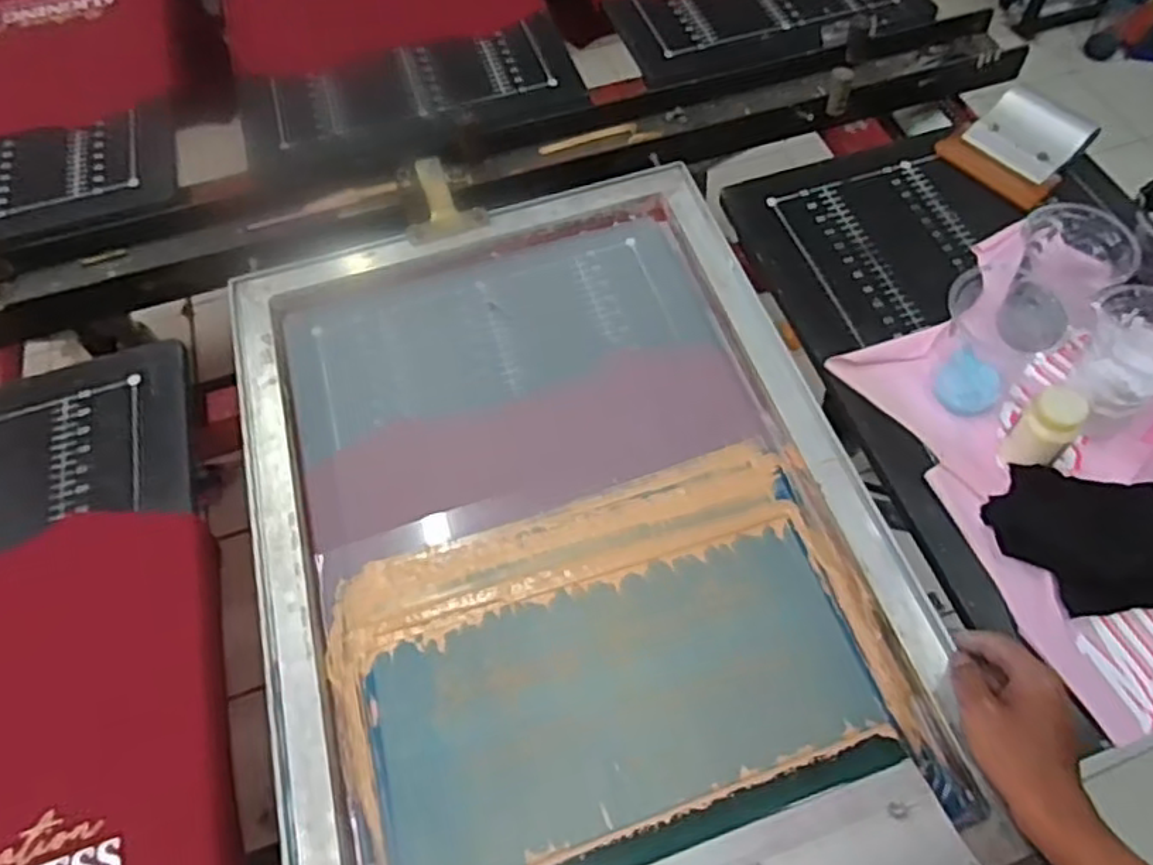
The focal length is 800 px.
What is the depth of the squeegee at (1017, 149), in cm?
86.1
